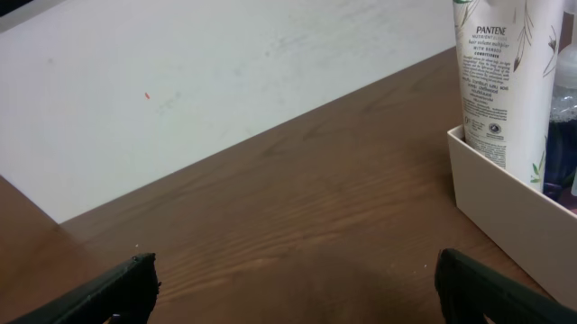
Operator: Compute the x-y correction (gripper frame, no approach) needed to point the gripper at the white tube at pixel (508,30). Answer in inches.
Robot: right: 4.8 inches; up: 2.7 inches
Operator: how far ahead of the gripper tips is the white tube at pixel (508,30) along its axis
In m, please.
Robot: about 0.108 meters
